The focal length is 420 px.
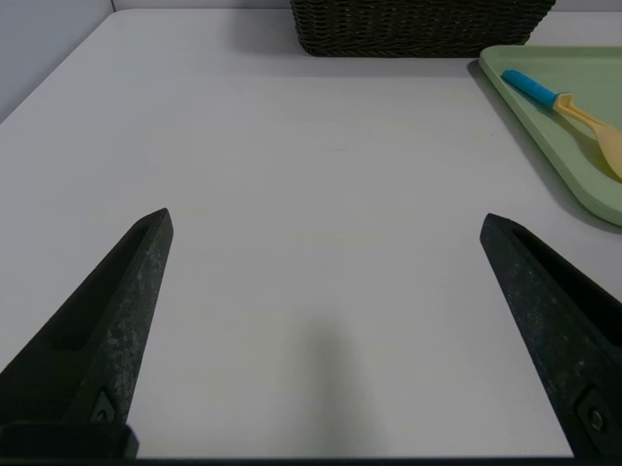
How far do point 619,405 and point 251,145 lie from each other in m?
0.281

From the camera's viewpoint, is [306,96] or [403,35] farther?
[403,35]

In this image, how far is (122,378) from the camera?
8.4cm

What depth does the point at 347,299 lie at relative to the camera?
0.709ft

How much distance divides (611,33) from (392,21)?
299 millimetres

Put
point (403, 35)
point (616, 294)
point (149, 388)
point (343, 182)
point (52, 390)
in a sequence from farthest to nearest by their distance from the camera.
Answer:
point (403, 35) → point (343, 182) → point (616, 294) → point (149, 388) → point (52, 390)

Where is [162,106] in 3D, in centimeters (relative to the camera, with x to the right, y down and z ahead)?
(-13.0, -11.1, 36.0)

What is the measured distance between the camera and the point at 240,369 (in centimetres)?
18.6

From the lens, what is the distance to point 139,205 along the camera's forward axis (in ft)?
0.870

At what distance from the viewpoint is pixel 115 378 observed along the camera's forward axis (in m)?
0.080

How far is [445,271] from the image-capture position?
0.232 meters

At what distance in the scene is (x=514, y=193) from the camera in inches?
11.15

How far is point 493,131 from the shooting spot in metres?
0.341

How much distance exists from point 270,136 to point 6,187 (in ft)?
0.622

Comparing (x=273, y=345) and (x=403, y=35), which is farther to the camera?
(x=403, y=35)

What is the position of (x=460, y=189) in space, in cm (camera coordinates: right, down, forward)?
(10.0, -2.9, 28.5)

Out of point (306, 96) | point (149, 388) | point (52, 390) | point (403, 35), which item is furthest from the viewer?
point (403, 35)

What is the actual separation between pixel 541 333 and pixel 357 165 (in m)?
0.218

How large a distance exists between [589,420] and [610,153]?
283mm

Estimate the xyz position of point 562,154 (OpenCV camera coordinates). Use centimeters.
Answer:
(18.6, -5.8, 31.4)

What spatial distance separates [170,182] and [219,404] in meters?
0.163

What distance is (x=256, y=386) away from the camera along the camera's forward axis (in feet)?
0.593

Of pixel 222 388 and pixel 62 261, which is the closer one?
pixel 222 388
